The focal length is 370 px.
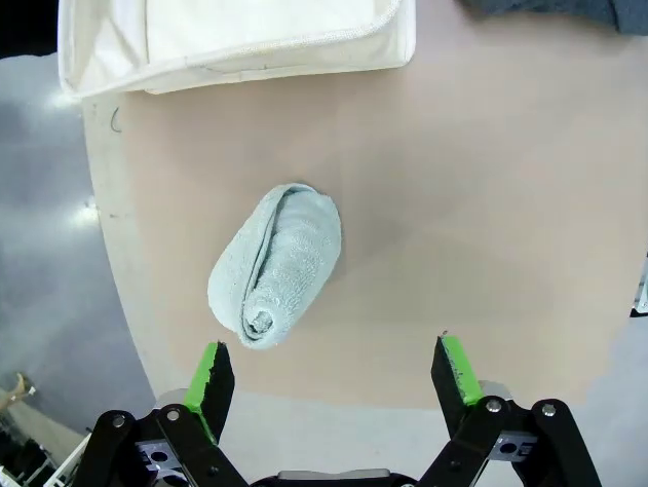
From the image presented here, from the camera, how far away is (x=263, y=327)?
186mm

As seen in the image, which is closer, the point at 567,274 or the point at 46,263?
the point at 567,274

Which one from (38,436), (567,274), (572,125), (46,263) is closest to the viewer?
(572,125)

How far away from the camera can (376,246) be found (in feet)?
1.19

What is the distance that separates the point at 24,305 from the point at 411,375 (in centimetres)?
277.7

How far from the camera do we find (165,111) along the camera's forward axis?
36.0 centimetres

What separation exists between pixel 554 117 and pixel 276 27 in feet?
0.87

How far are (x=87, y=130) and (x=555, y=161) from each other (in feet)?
5.75

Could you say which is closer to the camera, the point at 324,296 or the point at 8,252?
the point at 324,296

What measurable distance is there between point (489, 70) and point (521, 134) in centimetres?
6.3

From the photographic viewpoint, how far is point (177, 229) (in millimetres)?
408

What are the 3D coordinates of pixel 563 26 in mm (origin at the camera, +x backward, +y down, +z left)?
(-245, -197, -217)

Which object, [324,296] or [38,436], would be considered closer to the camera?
[324,296]

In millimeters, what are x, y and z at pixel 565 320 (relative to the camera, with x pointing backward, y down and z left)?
(-341, 83, -264)

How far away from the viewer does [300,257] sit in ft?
0.78

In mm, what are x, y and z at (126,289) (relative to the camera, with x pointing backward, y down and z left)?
(-1639, 221, 965)

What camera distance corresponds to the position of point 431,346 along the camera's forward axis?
1.271 feet

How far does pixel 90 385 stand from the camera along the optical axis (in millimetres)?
2083

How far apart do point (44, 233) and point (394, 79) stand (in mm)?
2175

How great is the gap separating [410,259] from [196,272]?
24.5cm

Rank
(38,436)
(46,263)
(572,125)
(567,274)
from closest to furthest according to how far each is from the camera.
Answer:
(572,125) < (567,274) < (46,263) < (38,436)

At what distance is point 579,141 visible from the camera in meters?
0.28

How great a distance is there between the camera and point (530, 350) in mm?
363
